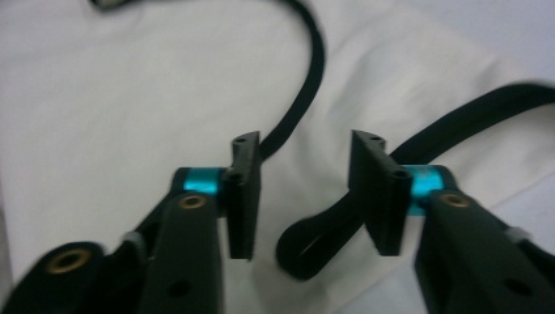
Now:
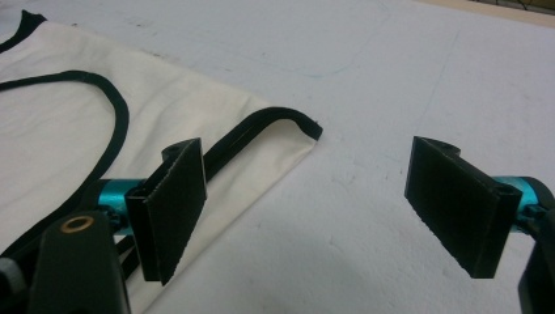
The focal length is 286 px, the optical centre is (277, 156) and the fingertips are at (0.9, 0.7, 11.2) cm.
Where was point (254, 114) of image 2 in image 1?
[510, 88]
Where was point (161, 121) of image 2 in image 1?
[367, 64]
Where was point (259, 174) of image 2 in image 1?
[502, 174]
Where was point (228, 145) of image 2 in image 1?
[466, 121]
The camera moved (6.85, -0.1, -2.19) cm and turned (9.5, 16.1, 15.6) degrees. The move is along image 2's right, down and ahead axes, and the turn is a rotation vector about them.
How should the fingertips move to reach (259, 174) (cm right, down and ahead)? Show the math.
Match in image 1: (502, 174)
Lens distortion: small
With the camera's turn undone = (502, 174) rotated by (-9.5, -16.1, -15.6) degrees = (398, 173)
Disparity in x = 398 - 259 = 139 px
Pixels from centre = 398 - 277 = 121 px
Depth = (focal length * move right - pixels from centre * move ahead) / disparity = (286 * 6.85 - 121 * (-2.19)) / 139 = (1959.1 - (-264.99)) / 139 = 2224.09 / 139 = 16.0 cm
Right of the camera = (x - centre x) * depth / focal length = (259 - 277) * 16.0 / 286 = -1.0 cm
Down from the camera = (y - centre y) * depth / focal length = (174 - 156) * 16.0 / 286 = 1.0 cm
Offset = (right, down, depth) - fingertips = (-1.0, 1.0, 16.0) - (0.9, 0.7, 11.2) = (-1.9, 0.3, 4.8) cm
Is that point where the fingertips would close? no
